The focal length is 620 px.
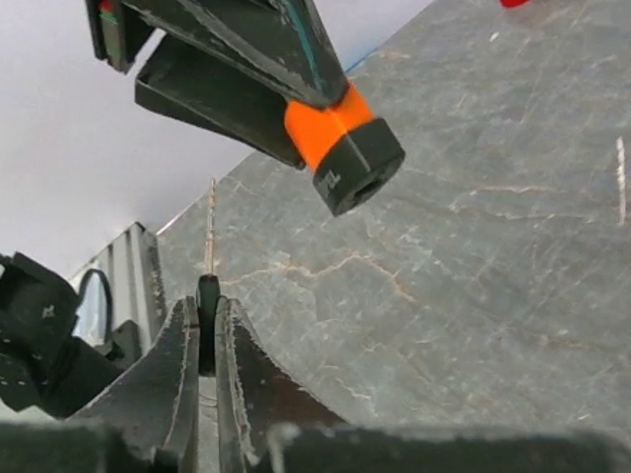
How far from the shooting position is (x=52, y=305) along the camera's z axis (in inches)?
16.76

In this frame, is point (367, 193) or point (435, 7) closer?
point (367, 193)

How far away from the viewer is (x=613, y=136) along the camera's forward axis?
39.4 centimetres

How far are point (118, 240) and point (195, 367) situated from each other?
0.689 metres

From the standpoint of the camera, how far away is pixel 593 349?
0.307 meters

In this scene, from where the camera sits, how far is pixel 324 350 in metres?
0.407

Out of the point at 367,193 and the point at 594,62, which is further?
the point at 594,62

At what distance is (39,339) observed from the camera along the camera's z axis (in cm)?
40.6

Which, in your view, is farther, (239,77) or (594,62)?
(594,62)

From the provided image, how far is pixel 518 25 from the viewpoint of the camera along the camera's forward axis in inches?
21.35

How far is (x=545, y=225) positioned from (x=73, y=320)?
12.88 inches

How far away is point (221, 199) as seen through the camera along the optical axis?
655 millimetres

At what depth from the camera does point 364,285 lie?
1.407 feet

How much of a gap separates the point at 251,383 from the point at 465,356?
10.64 inches

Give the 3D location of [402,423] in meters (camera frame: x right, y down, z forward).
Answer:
(0.044, 0.098, 0.335)

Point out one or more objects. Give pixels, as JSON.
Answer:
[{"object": "key", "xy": [211, 230]}]

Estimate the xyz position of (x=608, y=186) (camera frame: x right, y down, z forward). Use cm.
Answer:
(15.9, -2.8, 36.9)

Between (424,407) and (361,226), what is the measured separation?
0.570ft
